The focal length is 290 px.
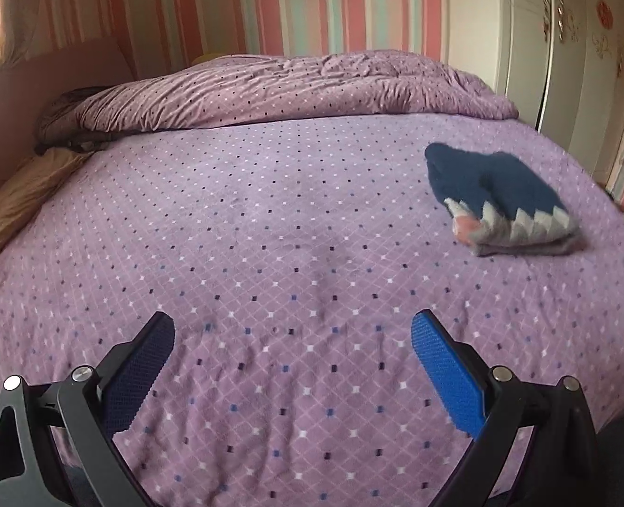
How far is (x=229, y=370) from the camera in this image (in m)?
0.311

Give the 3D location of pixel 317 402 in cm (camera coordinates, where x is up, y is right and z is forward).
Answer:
(-16.2, 0.8, 28.7)

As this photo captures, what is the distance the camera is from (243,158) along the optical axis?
69.5cm

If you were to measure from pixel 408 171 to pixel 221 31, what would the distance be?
5.272 ft

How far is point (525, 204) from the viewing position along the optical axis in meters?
0.403

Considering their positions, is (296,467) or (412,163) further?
(412,163)

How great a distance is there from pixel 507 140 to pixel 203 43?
178.2cm

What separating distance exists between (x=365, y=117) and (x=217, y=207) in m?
0.606

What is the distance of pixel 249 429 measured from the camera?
0.880 feet

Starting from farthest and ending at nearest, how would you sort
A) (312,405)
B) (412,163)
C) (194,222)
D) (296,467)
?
1. (412,163)
2. (194,222)
3. (312,405)
4. (296,467)

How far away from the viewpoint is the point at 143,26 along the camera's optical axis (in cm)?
123.5

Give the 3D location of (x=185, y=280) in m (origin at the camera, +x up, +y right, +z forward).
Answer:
(-0.042, -0.188, 0.405)

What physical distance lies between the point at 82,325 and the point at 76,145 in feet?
3.324

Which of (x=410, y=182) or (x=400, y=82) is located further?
(x=400, y=82)

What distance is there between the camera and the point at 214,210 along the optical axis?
54.0 cm

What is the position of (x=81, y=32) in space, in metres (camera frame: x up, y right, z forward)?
(1.352, -1.407, 0.948)

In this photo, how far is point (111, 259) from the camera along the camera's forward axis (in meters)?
0.438

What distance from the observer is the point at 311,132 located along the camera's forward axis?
0.796m

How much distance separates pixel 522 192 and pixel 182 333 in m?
0.595

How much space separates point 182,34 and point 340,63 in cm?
121.0

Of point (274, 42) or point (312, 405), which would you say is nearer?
point (312, 405)

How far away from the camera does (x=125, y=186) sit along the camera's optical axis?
2.082 feet

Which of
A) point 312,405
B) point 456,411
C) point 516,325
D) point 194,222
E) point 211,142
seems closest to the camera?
point 456,411
